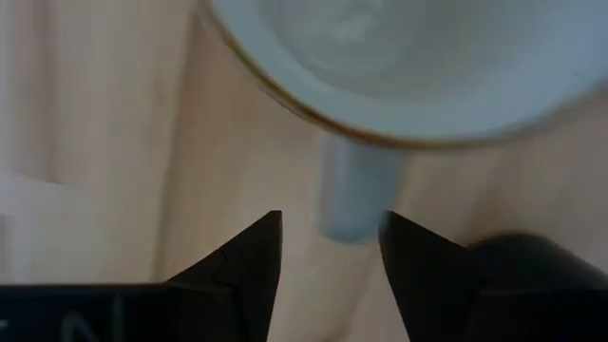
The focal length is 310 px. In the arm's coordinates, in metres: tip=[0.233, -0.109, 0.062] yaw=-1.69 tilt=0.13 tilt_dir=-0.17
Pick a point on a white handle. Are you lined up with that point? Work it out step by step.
White handle: pixel (359, 190)
Where the gripper would land: (322, 177)
Offset right in the image ≈ 0.023 m
Offset up in the image ≈ -0.008 m
Image right, in the arm's axes = (cos(yaw), sin(yaw)) = (cos(-1.69), sin(-1.69)) = (-0.119, -0.993)
Image up, in the arm's axes = (-sin(yaw), cos(yaw)) = (0.993, -0.119)
Move = offset right * image right + offset up * image up = 0.023 * (-0.119, -0.993) + (-0.008) * (0.993, -0.119) = (-0.011, -0.022) m
New position = tip + move = (0.233, -0.109) + (-0.011, -0.022) = (0.222, -0.131) m
Length of the move = sqrt((-0.011)^2 + (-0.022)^2) = 0.025 m
Lined up (within 0.02 m)? 0.025 >= 0.02, so no
